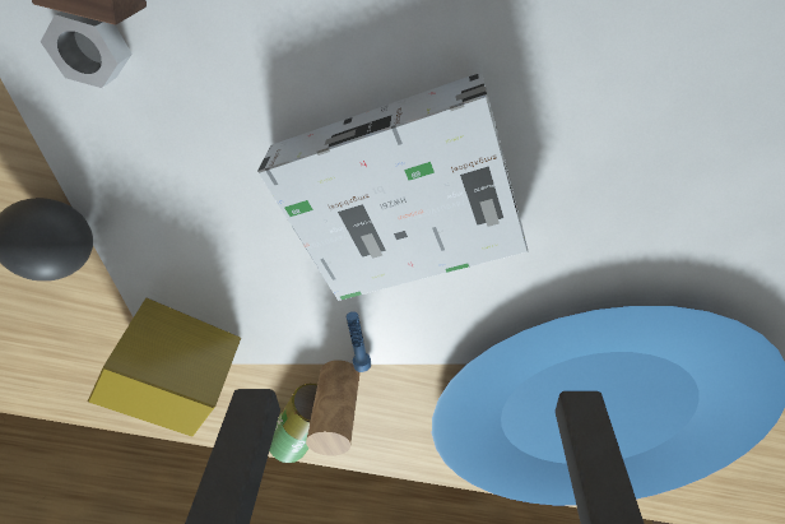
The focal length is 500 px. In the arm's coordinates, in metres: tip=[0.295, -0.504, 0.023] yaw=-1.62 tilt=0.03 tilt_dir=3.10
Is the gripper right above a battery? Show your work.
Battery: at (293, 425)
Going straight down, the gripper lands at: (421, 182)
Gap right in the picture ≈ -0.092 m
Gap up in the picture ≈ -0.194 m
Picture right, in the arm's axes = (cos(yaw), sin(yaw)) = (cos(-1.62), sin(-1.62)) = (-0.049, -0.999)
Picture up, in the arm's axes = (-sin(yaw), cos(yaw)) = (0.999, -0.049)
Move = gap right * picture right + gap up * picture up = -0.092 * (-0.049, -0.999) + (-0.194) * (0.999, -0.049) = (-0.189, 0.101) m
New position = tip + move = (0.295, -0.504) + (-0.189, 0.101) = (0.106, -0.403) m
Length of the move = sqrt((-0.189)^2 + 0.101^2) = 0.214 m
Lined up (within 0.02 m)? 0.214 >= 0.02, so no
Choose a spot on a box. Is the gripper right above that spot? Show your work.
Box: at (399, 190)
Going straight down, the gripper lands at: (421, 182)
Gap right in the picture ≈ -0.010 m
Gap up in the picture ≈ -0.004 m
Picture right, in the arm's axes = (cos(yaw), sin(yaw)) = (cos(-1.62), sin(-1.62)) = (-0.049, -0.999)
Picture up, in the arm's axes = (-sin(yaw), cos(yaw)) = (0.999, -0.049)
Move = gap right * picture right + gap up * picture up = -0.010 * (-0.049, -0.999) + (-0.004) * (0.999, -0.049) = (-0.004, 0.010) m
New position = tip + move = (0.295, -0.504) + (-0.004, 0.010) = (0.291, -0.494) m
Length of the move = sqrt((-0.004)^2 + 0.010^2) = 0.011 m
Lined up (within 0.02 m)? 0.011 < 0.02, so yes
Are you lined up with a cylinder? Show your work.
Cylinder: at (334, 409)
Going straight down, the gripper lands at: (421, 182)
Gap right in the picture ≈ -0.057 m
Gap up in the picture ≈ -0.158 m
Picture right, in the arm's axes = (cos(yaw), sin(yaw)) = (cos(-1.62), sin(-1.62)) = (-0.049, -0.999)
Picture up, in the arm's axes = (-sin(yaw), cos(yaw)) = (0.999, -0.049)
Move = gap right * picture right + gap up * picture up = -0.057 * (-0.049, -0.999) + (-0.158) * (0.999, -0.049) = (-0.155, 0.065) m
New position = tip + move = (0.295, -0.504) + (-0.155, 0.065) = (0.140, -0.439) m
Length of the move = sqrt((-0.155)^2 + 0.065^2) = 0.168 m
Lined up (within 0.02 m)? 0.168 >= 0.02, so no
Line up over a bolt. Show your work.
Bolt: at (358, 342)
Going straight down, the gripper lands at: (421, 182)
Gap right in the picture ≈ -0.042 m
Gap up in the picture ≈ -0.129 m
Picture right, in the arm's axes = (cos(yaw), sin(yaw)) = (cos(-1.62), sin(-1.62)) = (-0.049, -0.999)
Picture up, in the arm's axes = (-sin(yaw), cos(yaw)) = (0.999, -0.049)
Move = gap right * picture right + gap up * picture up = -0.042 * (-0.049, -0.999) + (-0.129) * (0.999, -0.049) = (-0.127, 0.048) m
New position = tip + move = (0.295, -0.504) + (-0.127, 0.048) = (0.168, -0.456) m
Length of the move = sqrt((-0.127)^2 + 0.048^2) = 0.136 m
Lined up already (within 0.02 m)? 0.136 >= 0.02, so no
